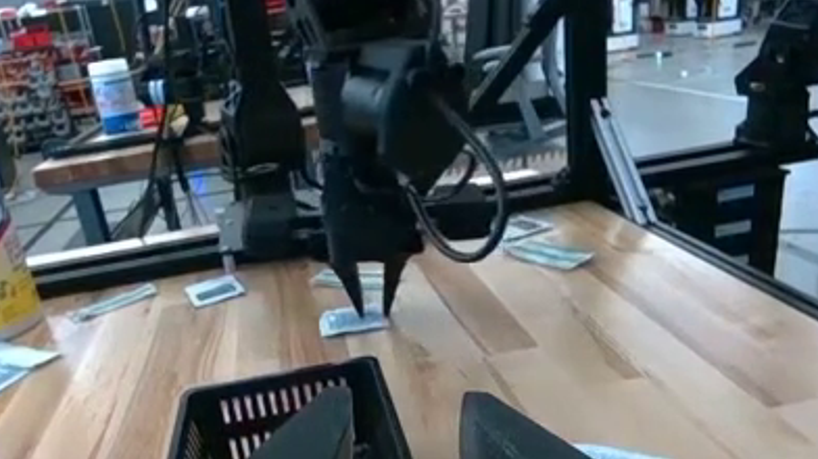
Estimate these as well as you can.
Operator: How much lateral travel brings the tool tip in line with the black basket located at [234, 412]?
Robot: left by 8.1 cm
Operator: Forward gap along the gripper's pointing direction between gripper tips and the black basket located at [234, 412]?
Robot: 24.6 cm
